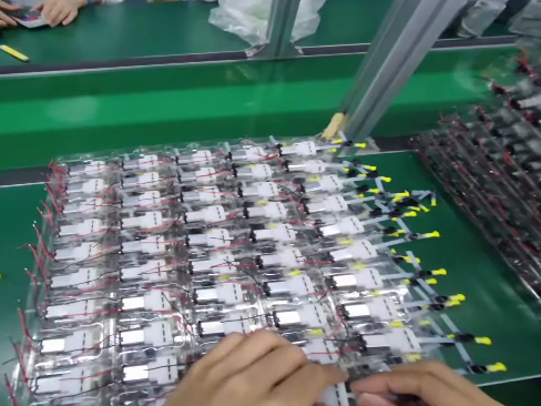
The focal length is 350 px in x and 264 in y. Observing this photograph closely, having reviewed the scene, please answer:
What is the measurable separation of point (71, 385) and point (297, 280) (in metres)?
0.193

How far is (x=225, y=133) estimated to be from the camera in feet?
3.077

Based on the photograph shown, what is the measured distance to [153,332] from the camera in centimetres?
26.0

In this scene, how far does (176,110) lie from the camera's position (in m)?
1.095

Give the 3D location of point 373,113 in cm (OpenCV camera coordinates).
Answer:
(12.1, -14.5, 44.1)

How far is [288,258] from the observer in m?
0.319

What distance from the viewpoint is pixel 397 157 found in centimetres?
53.3

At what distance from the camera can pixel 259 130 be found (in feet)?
2.860

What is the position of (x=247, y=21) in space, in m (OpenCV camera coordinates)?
(-0.047, -0.489, 0.680)

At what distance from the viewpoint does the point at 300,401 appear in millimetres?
202

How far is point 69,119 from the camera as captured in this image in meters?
0.911

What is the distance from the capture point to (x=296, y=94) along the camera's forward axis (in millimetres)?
977

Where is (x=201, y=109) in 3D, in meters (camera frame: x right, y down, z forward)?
(-0.233, -0.418, 1.127)
